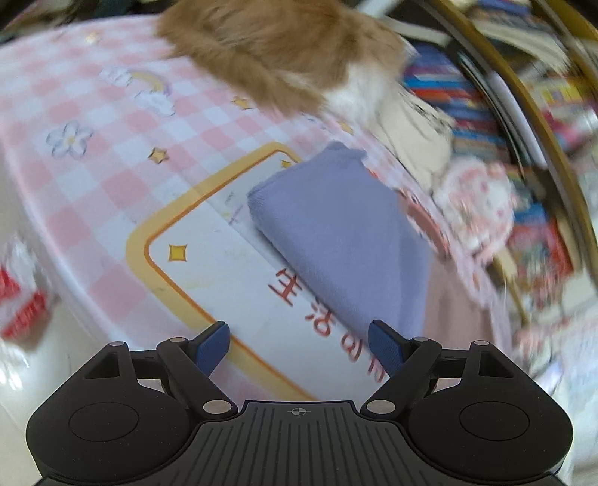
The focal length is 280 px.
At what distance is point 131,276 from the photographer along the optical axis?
0.452ft

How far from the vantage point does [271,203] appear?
180mm

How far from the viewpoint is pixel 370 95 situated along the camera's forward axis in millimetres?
403

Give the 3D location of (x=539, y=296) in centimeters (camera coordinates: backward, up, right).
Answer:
(-57.3, -11.3, 68.2)

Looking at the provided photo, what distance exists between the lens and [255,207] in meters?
0.176

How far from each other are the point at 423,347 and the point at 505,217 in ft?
1.707

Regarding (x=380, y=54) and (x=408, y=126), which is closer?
(x=380, y=54)

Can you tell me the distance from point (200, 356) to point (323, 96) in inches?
15.44

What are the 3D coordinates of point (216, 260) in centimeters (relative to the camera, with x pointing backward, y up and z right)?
(-17.7, -0.3, -5.5)

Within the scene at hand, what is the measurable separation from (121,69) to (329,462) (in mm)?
331

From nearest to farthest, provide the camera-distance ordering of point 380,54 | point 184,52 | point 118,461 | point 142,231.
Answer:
point 118,461, point 142,231, point 184,52, point 380,54

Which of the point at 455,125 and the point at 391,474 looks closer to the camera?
the point at 391,474

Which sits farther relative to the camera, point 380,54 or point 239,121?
point 380,54

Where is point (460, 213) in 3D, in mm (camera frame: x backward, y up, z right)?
(-487, 86, 319)

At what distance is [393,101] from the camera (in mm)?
475

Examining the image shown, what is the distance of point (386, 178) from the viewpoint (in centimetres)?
41.2

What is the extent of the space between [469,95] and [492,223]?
0.970 ft

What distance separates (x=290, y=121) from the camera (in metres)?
0.315

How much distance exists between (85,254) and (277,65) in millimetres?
314

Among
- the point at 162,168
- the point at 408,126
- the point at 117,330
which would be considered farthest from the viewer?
the point at 408,126

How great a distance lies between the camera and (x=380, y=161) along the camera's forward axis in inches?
17.06

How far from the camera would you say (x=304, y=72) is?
0.320m

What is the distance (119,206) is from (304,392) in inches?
6.73
